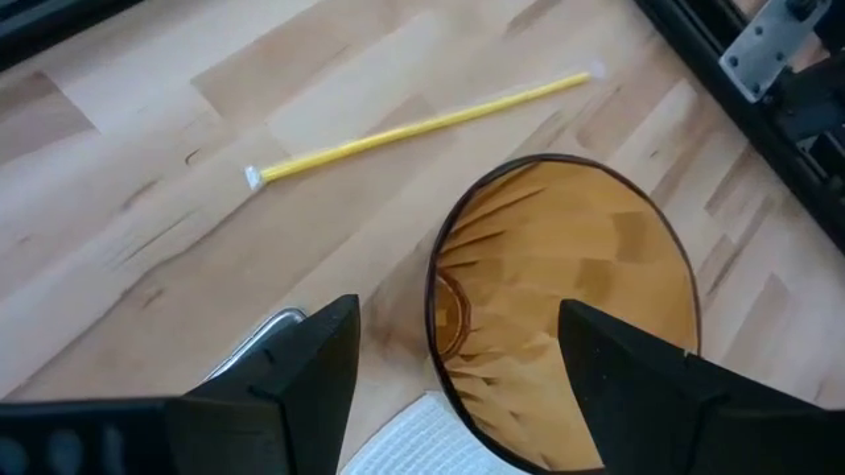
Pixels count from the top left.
claw alignment to the yellow straw ... Left: 8 centimetres, then up: 1 centimetre.
end effector to the yellow straw axial ... 16 centimetres.
